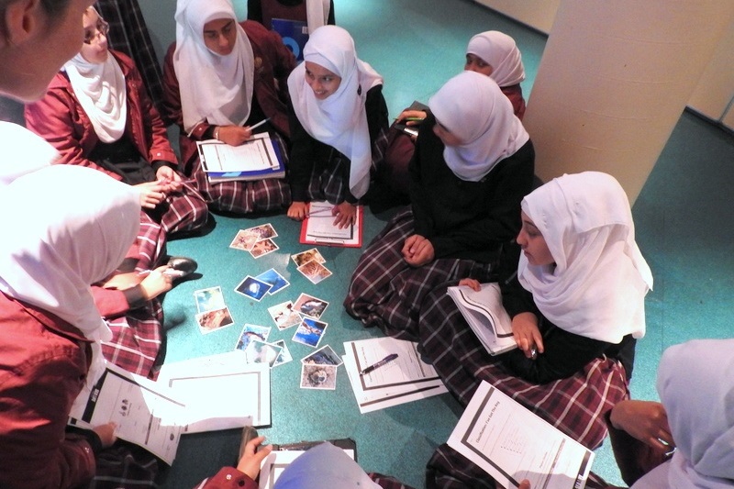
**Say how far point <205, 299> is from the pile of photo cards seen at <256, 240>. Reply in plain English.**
They're about 0.28 m apart.

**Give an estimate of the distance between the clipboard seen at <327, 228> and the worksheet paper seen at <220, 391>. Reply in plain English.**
My estimate is 0.67 m.

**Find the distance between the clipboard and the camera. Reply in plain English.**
Estimated at 1.87 m.

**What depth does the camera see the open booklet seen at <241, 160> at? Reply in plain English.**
Close to 1.85 m.

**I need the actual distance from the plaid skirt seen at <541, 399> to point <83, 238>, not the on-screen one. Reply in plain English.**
Straight line: 1.06 m.

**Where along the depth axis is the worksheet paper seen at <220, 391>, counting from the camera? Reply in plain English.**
Somewhere near 1.43 m.

